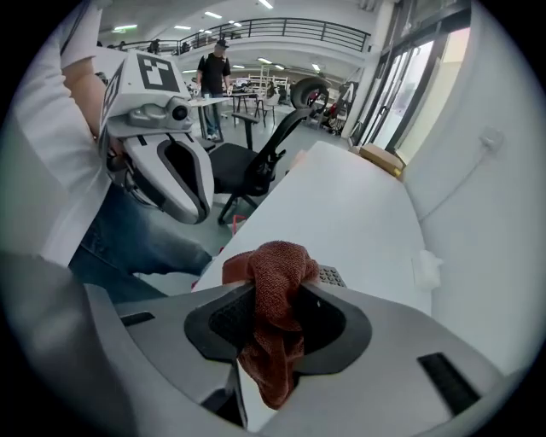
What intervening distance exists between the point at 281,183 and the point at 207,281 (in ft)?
1.012

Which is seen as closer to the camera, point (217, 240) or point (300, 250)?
point (300, 250)

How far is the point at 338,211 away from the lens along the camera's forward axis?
34.1cm

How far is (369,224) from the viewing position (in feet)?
1.095

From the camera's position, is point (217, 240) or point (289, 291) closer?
point (289, 291)

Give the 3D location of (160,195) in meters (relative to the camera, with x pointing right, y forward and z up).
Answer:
(-0.099, 0.083, 0.019)

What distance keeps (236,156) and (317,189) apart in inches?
33.18

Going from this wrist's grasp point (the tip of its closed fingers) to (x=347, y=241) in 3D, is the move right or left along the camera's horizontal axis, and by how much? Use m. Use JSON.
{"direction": "right", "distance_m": 0.171}

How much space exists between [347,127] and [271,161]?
384.4 centimetres

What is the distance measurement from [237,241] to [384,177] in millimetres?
775

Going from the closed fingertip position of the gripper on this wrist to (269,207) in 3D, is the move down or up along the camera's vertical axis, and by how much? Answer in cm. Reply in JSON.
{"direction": "up", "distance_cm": 7.7}

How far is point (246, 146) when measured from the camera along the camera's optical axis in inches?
81.13

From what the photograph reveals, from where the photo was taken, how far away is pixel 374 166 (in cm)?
63.6

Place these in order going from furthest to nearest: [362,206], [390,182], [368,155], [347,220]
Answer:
[368,155]
[390,182]
[362,206]
[347,220]

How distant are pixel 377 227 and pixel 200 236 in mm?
1187

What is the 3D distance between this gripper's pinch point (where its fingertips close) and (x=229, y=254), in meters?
0.145

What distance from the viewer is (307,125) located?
11.175ft

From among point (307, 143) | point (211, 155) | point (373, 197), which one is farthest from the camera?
point (307, 143)

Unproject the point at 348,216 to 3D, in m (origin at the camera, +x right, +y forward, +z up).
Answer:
(0.194, 0.338, 0.005)

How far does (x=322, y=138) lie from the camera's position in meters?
2.902

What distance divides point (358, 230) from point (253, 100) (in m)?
4.604

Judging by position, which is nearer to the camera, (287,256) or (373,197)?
(287,256)

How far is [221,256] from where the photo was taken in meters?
0.219

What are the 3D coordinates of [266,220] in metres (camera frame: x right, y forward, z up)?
(-0.029, 0.285, -0.006)

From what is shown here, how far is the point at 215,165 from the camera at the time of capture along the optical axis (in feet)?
2.807

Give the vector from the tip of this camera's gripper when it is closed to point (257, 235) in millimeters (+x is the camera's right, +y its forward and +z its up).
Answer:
(-39, 151, 16)

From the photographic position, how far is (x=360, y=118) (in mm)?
2697
